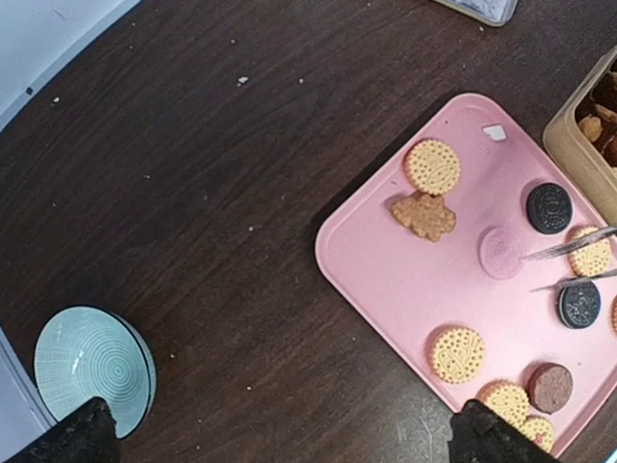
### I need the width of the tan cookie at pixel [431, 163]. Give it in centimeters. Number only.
4.7

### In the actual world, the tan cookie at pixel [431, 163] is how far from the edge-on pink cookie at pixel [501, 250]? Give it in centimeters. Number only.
9.6

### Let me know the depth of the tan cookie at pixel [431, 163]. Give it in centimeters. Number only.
32.2

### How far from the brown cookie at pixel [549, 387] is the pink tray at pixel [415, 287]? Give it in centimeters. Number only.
15.2

